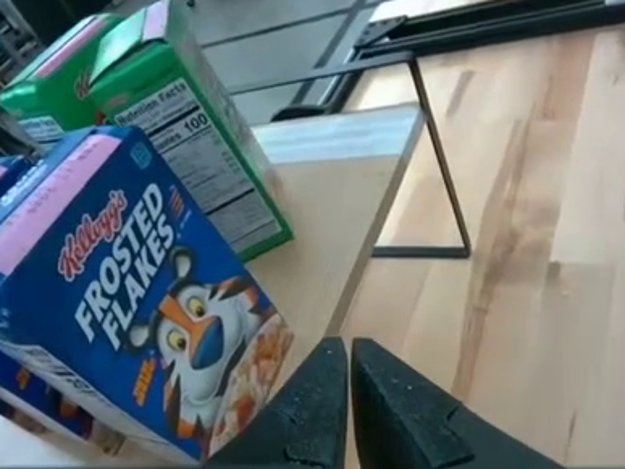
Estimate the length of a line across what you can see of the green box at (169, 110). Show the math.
Physical span ≈ 13.7 cm
Edges: (121, 23), (251, 258)
Apparent span = sqrt((251 - 121)^2 + (258 - 23)^2) = 269 px
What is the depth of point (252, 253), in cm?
29.5
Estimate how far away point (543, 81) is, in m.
0.526
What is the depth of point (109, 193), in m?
0.159
